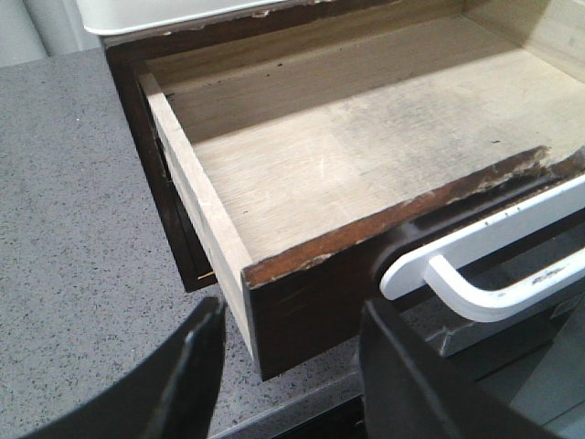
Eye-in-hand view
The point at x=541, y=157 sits 7 inches from the camera.
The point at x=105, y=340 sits 13 inches from the camera.
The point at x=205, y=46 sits 10 inches from the camera.
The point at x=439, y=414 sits 3 inches from the camera.
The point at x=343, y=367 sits 13 inches from the camera.
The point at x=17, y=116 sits 22 inches from the camera.
